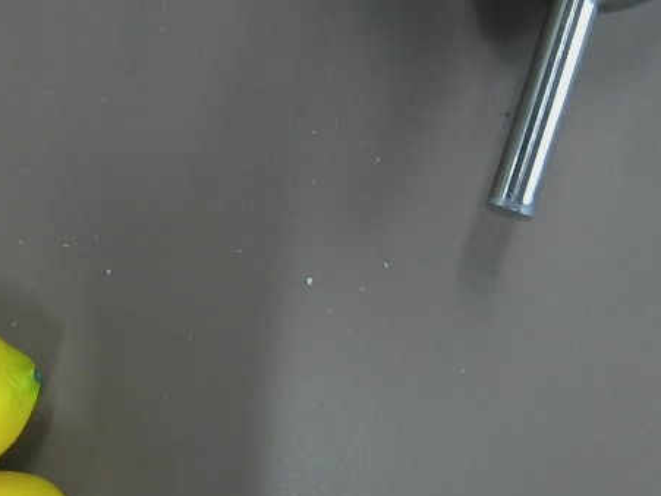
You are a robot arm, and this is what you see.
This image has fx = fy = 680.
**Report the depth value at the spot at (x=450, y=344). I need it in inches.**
13.0 in, roughly.

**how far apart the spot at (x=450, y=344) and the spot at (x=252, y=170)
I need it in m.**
About 0.126 m apart.

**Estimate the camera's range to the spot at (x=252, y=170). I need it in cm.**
32.5 cm, roughly.

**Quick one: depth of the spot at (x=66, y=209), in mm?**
The depth is 327 mm.

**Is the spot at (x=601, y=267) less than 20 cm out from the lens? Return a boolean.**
false

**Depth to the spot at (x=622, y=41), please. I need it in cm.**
I'd estimate 31.8 cm.

